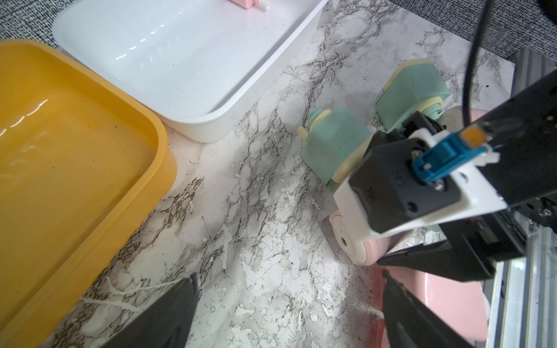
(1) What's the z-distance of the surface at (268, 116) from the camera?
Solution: ~0.295 meters
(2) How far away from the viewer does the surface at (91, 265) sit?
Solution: ~0.170 meters
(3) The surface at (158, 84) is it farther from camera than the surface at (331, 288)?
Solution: yes
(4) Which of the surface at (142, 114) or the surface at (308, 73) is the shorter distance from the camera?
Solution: the surface at (142, 114)
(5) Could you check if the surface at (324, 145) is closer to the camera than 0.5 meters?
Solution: yes
